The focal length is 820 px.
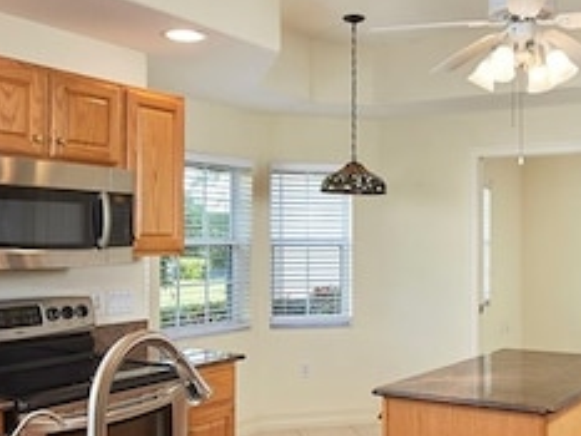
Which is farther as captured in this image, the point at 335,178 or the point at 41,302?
the point at 335,178

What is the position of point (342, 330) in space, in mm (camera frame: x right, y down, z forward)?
(404, 847, 6116)

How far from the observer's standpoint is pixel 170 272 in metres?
5.45

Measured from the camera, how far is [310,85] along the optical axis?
5529mm

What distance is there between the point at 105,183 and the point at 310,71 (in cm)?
234

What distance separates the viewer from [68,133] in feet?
11.4

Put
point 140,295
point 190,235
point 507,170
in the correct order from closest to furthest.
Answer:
point 140,295, point 190,235, point 507,170

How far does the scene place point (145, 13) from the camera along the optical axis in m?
3.50

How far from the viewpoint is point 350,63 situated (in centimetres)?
552

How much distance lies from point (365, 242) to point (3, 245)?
3412 millimetres

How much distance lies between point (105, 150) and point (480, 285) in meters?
3.17

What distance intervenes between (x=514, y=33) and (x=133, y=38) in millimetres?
1778

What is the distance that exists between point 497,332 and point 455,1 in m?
3.85

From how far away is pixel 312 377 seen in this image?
6.07 metres

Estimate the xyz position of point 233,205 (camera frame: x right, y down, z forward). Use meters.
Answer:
(-0.38, -0.07, 5.94)

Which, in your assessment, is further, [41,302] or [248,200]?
[248,200]

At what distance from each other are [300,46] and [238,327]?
1.95m

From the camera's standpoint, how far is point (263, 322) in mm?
5977

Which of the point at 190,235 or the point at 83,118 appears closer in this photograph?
the point at 83,118

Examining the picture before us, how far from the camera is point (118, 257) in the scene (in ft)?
11.6

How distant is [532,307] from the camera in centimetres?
836

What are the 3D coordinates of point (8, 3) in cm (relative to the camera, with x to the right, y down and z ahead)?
(-105, -80, 344)

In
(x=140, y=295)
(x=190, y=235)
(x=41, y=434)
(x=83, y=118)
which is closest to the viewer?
(x=41, y=434)
